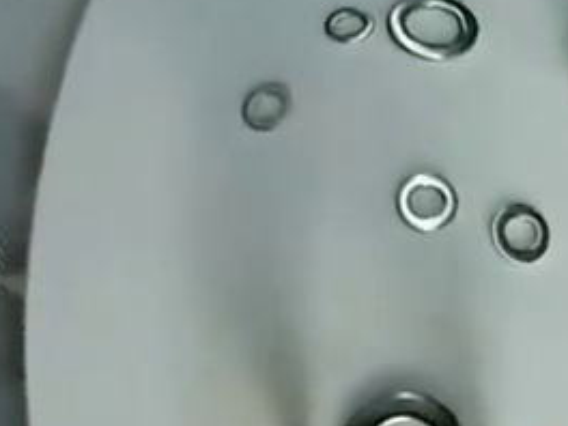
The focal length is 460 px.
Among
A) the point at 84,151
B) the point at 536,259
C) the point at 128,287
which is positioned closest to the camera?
the point at 536,259

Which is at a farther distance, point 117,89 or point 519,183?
point 117,89

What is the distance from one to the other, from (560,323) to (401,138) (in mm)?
77

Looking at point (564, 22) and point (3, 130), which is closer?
point (564, 22)

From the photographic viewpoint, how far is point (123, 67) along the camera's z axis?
0.184 m

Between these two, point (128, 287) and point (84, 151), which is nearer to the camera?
point (128, 287)

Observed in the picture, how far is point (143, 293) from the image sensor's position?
0.145 meters

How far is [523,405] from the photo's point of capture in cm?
10.8

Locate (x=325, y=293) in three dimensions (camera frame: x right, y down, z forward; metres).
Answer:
(0.012, 0.023, 0.132)

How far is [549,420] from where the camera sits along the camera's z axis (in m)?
0.104

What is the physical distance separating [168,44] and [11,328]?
0.132 meters

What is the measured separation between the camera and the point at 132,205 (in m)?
0.158

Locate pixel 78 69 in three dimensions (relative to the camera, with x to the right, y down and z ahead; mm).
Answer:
(-98, -67, 192)

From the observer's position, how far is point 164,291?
0.144m

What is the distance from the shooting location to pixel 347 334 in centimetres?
12.6

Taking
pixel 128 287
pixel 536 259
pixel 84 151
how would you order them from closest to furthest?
pixel 536 259 < pixel 128 287 < pixel 84 151

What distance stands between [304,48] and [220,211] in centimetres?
6.9

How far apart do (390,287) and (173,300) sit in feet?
0.223

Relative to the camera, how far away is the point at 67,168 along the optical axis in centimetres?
17.2

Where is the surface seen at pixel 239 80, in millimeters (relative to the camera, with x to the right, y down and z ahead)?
(-18, -49, 166)

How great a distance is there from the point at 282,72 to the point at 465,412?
0.129m

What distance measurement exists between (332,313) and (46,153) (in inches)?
5.46

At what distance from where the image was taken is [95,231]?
15.8cm
